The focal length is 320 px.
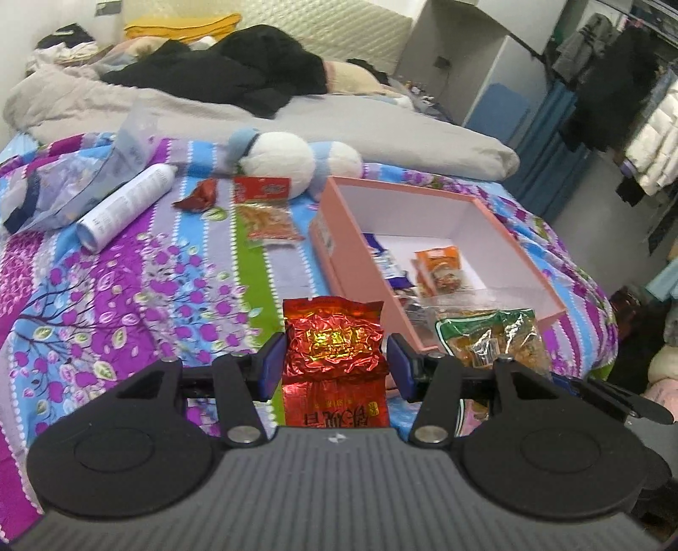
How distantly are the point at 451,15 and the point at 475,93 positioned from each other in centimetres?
64.7

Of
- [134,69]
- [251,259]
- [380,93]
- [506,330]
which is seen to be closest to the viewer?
[506,330]

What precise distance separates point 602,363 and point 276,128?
113.9cm

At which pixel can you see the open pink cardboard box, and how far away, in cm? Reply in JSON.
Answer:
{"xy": [487, 221], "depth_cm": 58.5}

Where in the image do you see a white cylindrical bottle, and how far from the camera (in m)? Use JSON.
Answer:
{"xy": [127, 204], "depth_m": 0.402}

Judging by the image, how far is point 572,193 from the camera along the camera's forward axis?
6.544 feet

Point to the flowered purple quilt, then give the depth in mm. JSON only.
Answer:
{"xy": [127, 305], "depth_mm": 319}

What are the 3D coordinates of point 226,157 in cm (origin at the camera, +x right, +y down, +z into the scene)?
(-22.4, -21.6, 57.5)

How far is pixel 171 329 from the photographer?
331 millimetres

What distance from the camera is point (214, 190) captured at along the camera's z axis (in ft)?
1.676

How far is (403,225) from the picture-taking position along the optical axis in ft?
1.984

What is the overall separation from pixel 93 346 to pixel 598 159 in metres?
2.826

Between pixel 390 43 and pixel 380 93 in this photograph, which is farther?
pixel 390 43

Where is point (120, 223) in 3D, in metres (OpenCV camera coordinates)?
(-0.329, -0.066, 0.394)

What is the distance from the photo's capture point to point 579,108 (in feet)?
3.552

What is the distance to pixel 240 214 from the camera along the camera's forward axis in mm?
521

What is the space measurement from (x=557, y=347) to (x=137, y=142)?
2.861 ft

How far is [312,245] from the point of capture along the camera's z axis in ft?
1.719

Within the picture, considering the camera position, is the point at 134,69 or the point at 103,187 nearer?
the point at 103,187

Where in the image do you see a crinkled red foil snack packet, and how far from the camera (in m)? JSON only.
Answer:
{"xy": [335, 343], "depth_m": 0.149}

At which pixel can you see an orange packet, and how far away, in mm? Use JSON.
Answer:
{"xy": [439, 271], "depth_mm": 535}

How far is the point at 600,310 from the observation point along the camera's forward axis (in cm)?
69.4

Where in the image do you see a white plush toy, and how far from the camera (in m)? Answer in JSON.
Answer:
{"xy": [280, 161], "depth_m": 0.535}
